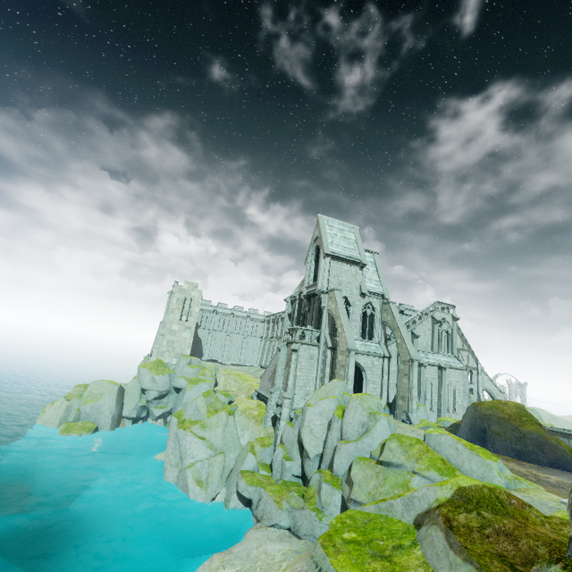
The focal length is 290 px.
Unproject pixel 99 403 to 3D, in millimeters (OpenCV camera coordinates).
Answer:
(-23354, 14730, 35844)

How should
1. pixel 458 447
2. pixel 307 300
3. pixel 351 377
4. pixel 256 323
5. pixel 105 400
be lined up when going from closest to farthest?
1. pixel 458 447
2. pixel 351 377
3. pixel 307 300
4. pixel 105 400
5. pixel 256 323

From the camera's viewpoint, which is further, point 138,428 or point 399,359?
point 138,428

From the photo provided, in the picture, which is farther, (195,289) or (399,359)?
(195,289)

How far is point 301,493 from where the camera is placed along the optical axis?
19125 mm

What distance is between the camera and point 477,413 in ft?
70.2

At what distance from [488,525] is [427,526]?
1023 millimetres

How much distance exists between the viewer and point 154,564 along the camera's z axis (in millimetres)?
17562

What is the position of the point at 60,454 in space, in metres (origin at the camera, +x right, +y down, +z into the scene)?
(-24.65, 18.40, 31.23)

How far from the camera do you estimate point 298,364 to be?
28219mm

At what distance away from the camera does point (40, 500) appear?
2648cm

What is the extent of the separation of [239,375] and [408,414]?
31709 millimetres

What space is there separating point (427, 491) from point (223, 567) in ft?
47.8

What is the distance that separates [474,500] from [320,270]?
84.0 feet

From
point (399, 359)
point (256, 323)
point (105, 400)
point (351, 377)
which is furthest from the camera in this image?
point (256, 323)

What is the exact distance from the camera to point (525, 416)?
20.3 meters

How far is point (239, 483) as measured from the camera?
21.8 m

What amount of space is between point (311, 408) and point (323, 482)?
17.6 feet

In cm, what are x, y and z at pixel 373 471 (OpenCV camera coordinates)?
(481, 1024, 1579)

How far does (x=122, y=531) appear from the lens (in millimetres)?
20406

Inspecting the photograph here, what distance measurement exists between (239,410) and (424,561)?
91.1 feet

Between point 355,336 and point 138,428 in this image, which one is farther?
point 138,428

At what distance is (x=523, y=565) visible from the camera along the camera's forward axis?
4273 mm
